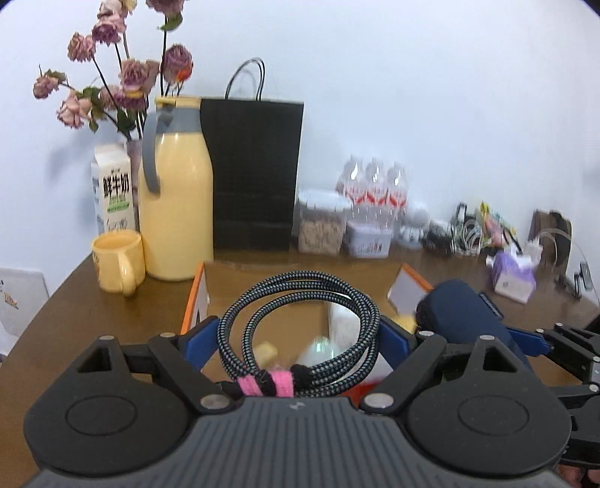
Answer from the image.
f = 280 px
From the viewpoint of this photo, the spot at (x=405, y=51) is 0.580 m away.
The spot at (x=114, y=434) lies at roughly 0.040 m from the camera.
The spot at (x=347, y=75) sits 0.596 m from the camera.
